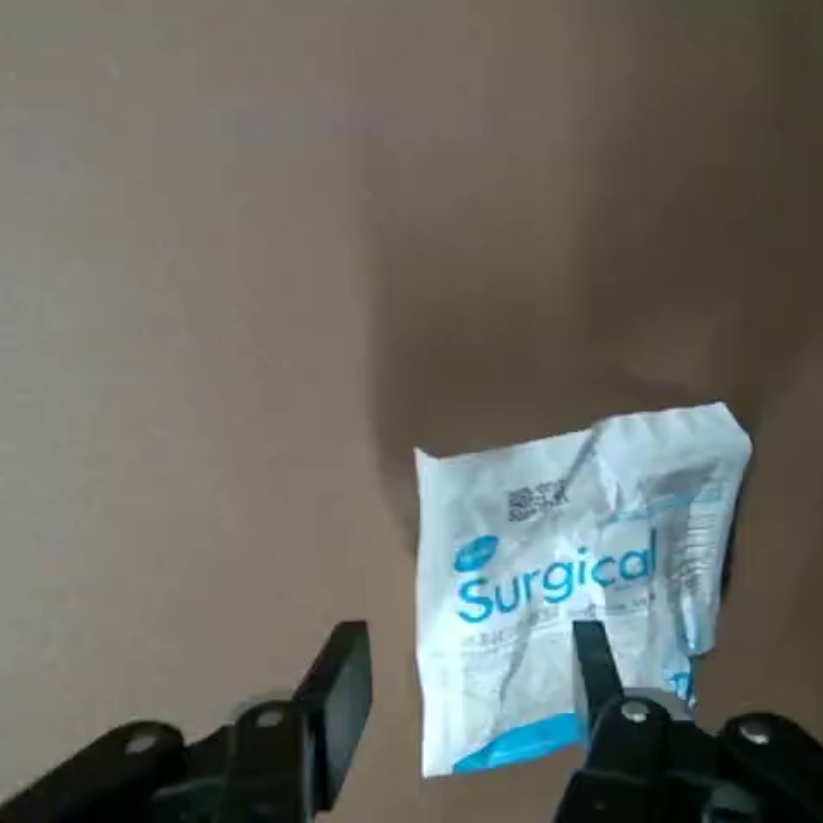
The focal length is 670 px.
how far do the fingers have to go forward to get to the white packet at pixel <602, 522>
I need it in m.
The approach-axis offset between the TCP and the white packet at pixel <602, 522> is 0.033 m.
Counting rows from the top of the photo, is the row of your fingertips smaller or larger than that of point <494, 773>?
The row number is smaller for the fingertips.
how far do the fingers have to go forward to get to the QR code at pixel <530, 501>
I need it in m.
The approach-axis offset between the TCP and the QR code at pixel <530, 501> is 0.026 m.
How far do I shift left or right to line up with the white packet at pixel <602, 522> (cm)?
Laterally, the white packet at pixel <602, 522> lies away from the gripper tips by 3.4 cm right.
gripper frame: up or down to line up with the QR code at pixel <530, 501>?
In the gripper's frame, the vertical direction toward the QR code at pixel <530, 501> is up.
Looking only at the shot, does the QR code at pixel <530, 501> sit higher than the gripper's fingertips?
Yes.
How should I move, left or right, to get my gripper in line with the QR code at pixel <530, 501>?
Horizontally, the QR code at pixel <530, 501> is offset from the gripper to the right.
